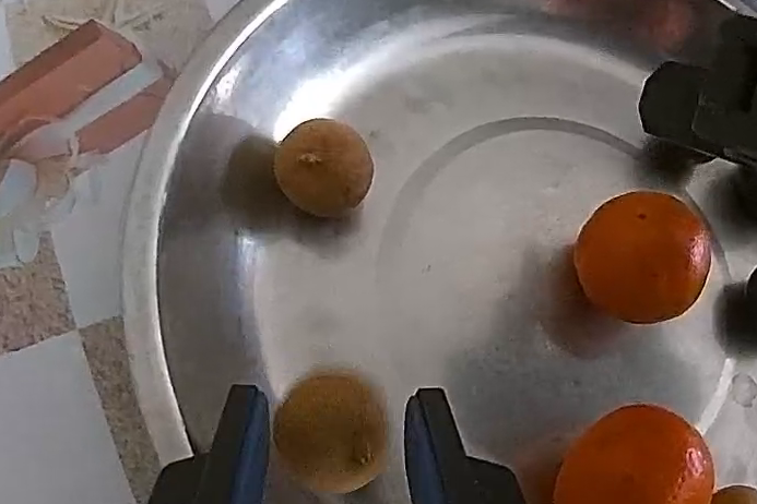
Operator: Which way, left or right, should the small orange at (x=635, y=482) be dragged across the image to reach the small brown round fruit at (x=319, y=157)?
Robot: Left.
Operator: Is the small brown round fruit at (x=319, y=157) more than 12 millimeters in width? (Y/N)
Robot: Y.
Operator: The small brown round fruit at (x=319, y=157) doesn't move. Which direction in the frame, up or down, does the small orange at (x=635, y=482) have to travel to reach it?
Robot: Up.
